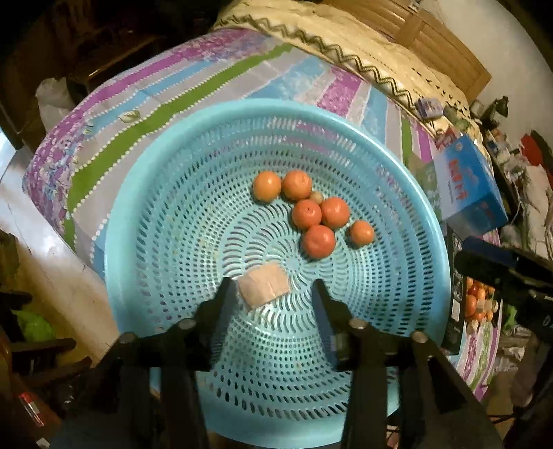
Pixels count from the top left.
1. I need to know which is nearer the camera, the surface at (218, 216) or the blue basket at (145, 221). Reply in plain English.
The blue basket at (145, 221) sits closer.
2. Would the surface at (159, 97) be more than 60 cm from the camera in this shot? (yes/no)
no
3. Estimate the distance from the camera to the surface at (309, 264). Reply in plain English.
The depth is 26.9 cm.
4. Say the depth of the surface at (389, 274). Reply in plain English.
26.6 cm, roughly.
5. Estimate how far from the lens the surface at (314, 274) is. Reply in plain English.
It's about 26.6 cm away.
6. Estimate the distance from the camera to the surface at (365, 270). Reply in plain English.
28.8 cm from the camera.
